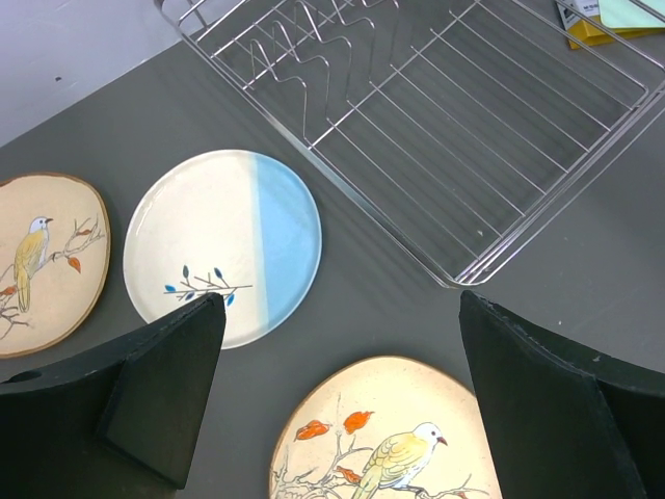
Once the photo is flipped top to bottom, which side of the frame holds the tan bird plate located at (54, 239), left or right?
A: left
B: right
A: left
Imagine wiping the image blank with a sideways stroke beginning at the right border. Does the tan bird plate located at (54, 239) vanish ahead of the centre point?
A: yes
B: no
B: no
